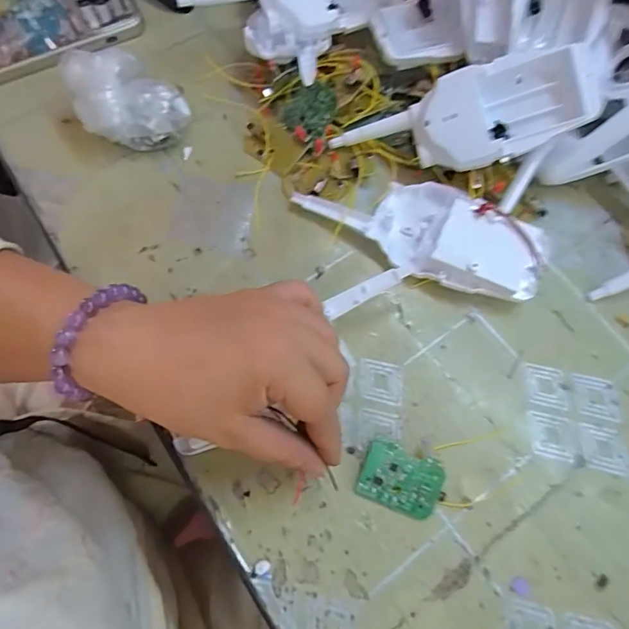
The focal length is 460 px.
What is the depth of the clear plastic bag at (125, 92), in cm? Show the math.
Endpoints: (63, 55), (178, 138)
Real size ≈ 10.3 cm
Size in pixels = sqrt((178 - 63)^2 + (138 - 55)^2) = 142 px
Depth = focal length * real size / size in pixels = 460 * 10.3 / 142 = 33.4 cm
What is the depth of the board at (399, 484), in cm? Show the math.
Endpoints: (361, 463), (440, 496)
Real size ≈ 4.7 cm
Size in pixels = sqrt((440 - 361)^2 + (496 - 463)^2) = 86 px
Depth = focal length * real size / size in pixels = 460 * 4.7 / 86 = 25.1 cm
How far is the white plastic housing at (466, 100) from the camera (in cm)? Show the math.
Endpoints: (329, 146), (594, 58)
Real size ≈ 18.4 cm
Size in pixels = sqrt((594 - 329)^2 + (146 - 58)^2) = 279 px
Depth = focal length * real size / size in pixels = 460 * 18.4 / 279 = 30.3 cm
